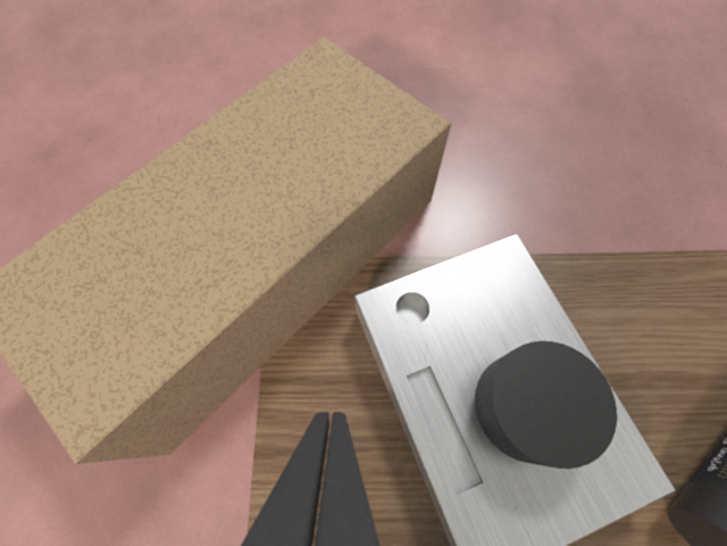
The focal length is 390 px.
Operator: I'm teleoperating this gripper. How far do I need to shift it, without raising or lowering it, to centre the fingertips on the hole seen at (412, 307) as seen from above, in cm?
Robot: 6.1 centimetres.
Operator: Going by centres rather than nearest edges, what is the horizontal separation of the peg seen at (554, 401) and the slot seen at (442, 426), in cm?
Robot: 3.8 centimetres.
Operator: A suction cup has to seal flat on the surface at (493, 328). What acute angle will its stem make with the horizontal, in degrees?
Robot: 90°.
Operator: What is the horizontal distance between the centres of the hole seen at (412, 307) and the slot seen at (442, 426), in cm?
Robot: 5.4 centimetres.
